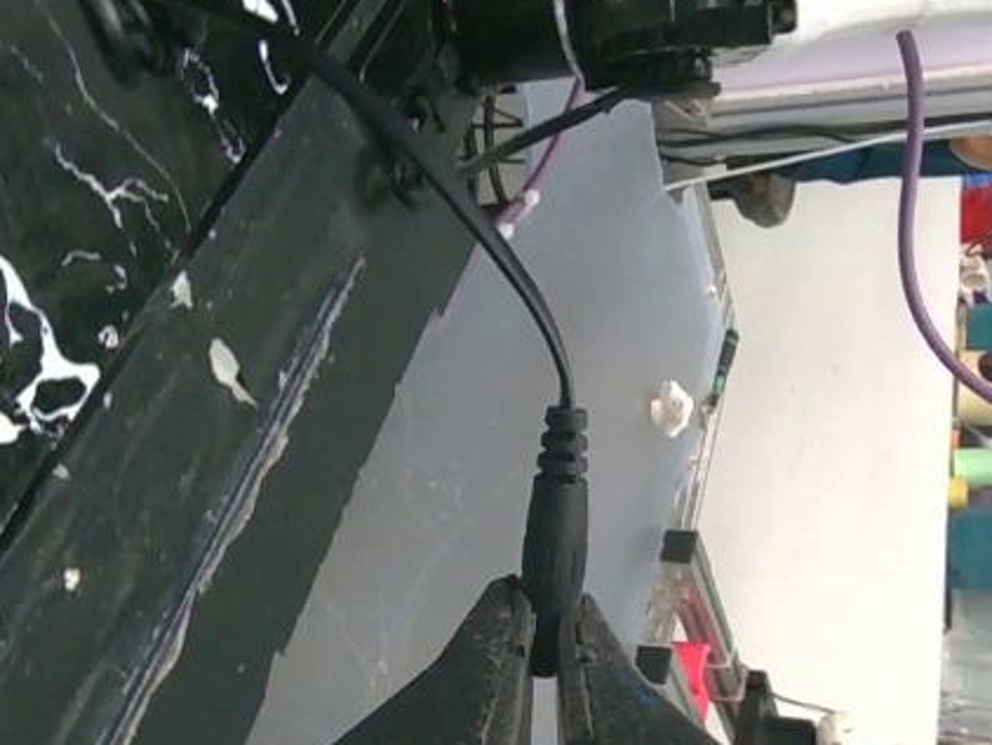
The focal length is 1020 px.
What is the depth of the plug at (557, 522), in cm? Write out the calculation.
Physical span ≈ 3.9 cm
Opposite edges: (544, 676), (567, 406)
Span in pixels = √((567 − 544)² + (676 − 406)²) = 271 px
Distance from the camera = focal length × physical span / span in pixels = 1020 × 3.9 / 271 = 14.7 cm
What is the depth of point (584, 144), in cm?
64.0
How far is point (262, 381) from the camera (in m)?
0.36
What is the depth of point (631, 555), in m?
0.75
